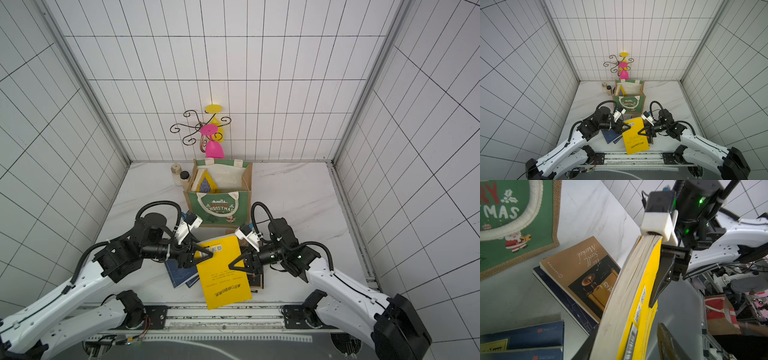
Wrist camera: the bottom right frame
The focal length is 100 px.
From the wrist cam's point of view, where is the canvas bag at (511, 219) relative to the gripper's aim, horizontally and vertically? left by 0.195 m, then up by 0.083 m
How far ahead of your fingertips is the brown book at (581, 267), counting only the way the gripper faces? 0.151 m
Where does the brown book at (581, 267) sit laterally compared with the fingertips? left by 0.111 m
Quick check: fingertips to the canvas bag at (511, 219), along the approach axis, how far? 0.123 m
